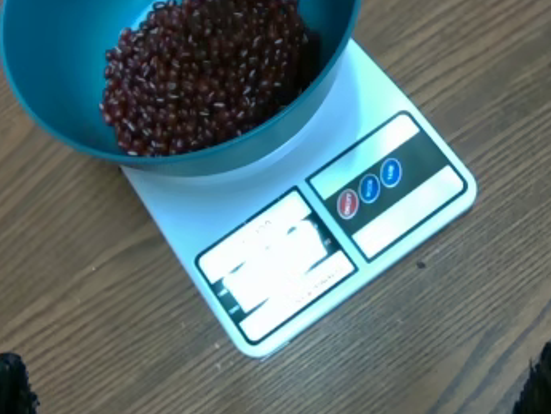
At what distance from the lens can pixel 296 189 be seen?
27.9cm

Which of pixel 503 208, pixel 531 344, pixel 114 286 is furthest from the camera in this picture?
pixel 114 286

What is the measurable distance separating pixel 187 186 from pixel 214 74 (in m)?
0.063

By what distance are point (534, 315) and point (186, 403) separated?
18.4 centimetres

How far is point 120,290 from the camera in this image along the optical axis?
297mm

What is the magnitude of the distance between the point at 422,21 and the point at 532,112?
88 millimetres

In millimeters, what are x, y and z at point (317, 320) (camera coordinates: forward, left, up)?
(264, -21, -58)

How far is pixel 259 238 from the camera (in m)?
0.275

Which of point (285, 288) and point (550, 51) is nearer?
point (285, 288)

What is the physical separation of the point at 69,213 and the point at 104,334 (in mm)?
78

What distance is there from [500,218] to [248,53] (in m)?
0.161

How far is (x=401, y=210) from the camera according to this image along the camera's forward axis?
0.887ft

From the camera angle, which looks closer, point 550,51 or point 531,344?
point 531,344

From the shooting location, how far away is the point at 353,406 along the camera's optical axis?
0.260m

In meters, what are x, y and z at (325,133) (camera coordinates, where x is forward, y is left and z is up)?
(0.285, -0.027, 0.040)

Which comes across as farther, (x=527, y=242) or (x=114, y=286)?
(x=114, y=286)

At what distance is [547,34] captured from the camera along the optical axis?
30.5cm

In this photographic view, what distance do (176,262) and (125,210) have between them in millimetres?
47

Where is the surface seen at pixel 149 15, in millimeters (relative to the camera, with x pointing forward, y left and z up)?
(297, 72, 110)

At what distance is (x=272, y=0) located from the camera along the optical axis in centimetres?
27.8

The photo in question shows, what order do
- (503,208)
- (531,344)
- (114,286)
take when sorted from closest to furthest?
(531,344)
(503,208)
(114,286)

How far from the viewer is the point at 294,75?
10.51 inches

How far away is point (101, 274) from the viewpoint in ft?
0.992
